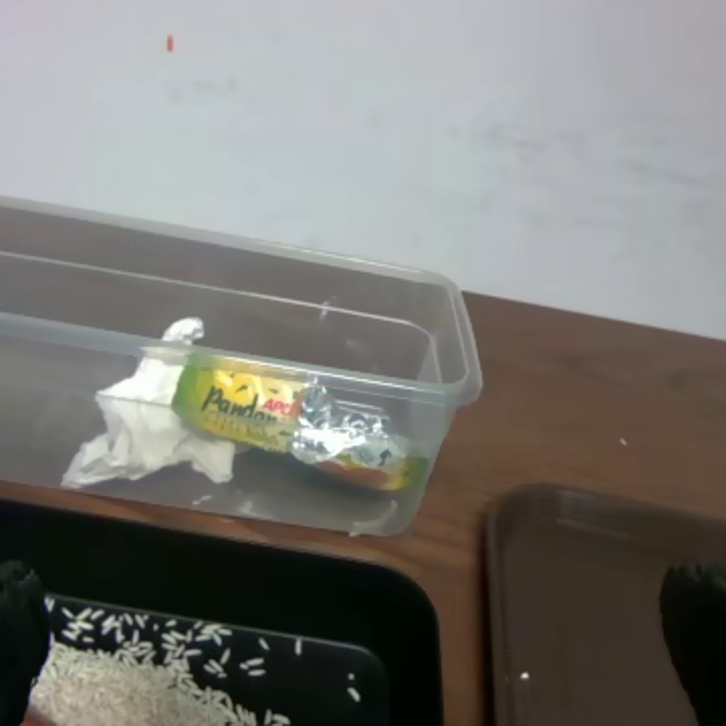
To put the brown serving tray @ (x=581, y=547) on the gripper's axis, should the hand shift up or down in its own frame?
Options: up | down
down
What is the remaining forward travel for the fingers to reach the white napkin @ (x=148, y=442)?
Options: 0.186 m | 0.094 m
0.186 m
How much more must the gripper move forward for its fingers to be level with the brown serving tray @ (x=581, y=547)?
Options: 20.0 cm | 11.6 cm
20.0 cm
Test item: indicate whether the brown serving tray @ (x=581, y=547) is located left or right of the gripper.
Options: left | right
right
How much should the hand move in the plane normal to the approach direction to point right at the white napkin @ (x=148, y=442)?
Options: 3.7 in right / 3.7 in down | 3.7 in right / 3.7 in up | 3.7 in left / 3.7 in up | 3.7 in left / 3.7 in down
3.7 in left / 3.7 in down
